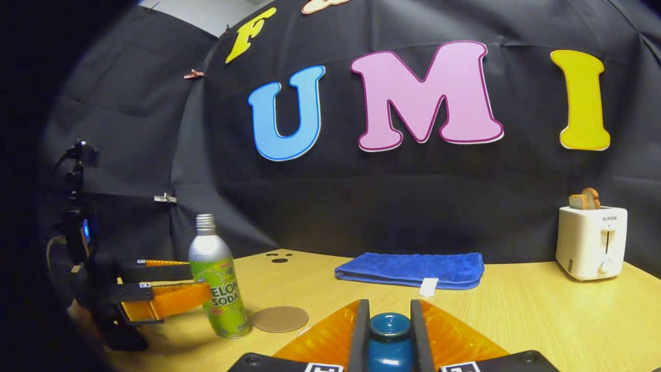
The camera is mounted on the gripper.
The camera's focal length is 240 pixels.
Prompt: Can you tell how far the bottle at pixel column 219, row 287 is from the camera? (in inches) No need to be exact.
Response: 10

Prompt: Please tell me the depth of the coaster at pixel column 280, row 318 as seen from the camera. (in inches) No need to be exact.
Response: 13

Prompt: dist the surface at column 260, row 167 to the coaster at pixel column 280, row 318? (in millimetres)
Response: 623

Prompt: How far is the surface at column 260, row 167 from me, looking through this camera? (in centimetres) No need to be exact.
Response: 84

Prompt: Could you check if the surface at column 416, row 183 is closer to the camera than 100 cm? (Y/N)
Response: Y

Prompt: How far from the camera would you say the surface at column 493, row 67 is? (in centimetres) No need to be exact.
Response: 39

